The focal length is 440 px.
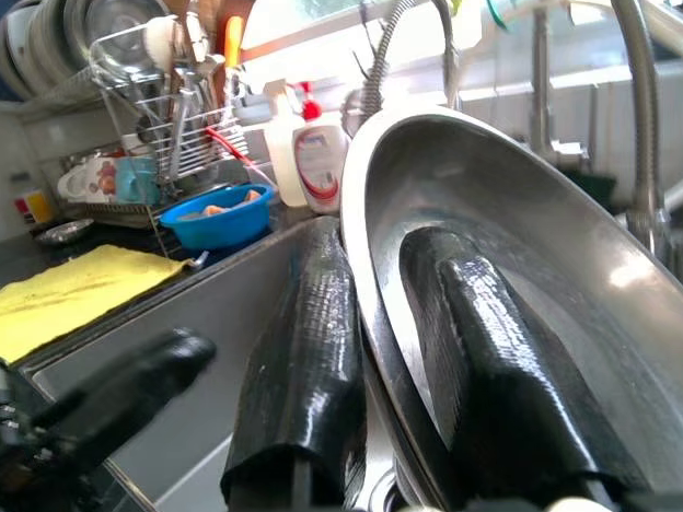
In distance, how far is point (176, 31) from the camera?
2.069 ft

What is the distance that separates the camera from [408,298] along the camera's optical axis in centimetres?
9.5

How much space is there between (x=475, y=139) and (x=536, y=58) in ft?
1.086

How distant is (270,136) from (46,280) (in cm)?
38.2

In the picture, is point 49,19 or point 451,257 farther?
point 49,19

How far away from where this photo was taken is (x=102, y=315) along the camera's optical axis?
1.629ft

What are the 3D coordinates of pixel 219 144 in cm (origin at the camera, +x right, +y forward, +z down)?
(-20.2, 72.5, -18.4)

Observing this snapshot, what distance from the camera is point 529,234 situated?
0.203 metres

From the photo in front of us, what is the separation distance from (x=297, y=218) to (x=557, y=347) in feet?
1.997

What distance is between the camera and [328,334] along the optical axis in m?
0.063

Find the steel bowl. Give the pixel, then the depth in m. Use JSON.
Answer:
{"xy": [569, 252], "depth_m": 0.206}

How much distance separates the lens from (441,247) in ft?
0.276

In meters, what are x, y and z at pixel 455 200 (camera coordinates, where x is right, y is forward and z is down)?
(0.048, 0.183, -0.023)

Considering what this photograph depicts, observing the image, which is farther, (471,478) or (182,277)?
(182,277)

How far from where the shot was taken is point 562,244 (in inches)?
8.12

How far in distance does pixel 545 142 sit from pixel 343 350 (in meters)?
0.469

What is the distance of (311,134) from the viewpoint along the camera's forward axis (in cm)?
63.4

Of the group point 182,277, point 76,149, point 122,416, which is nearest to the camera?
point 122,416
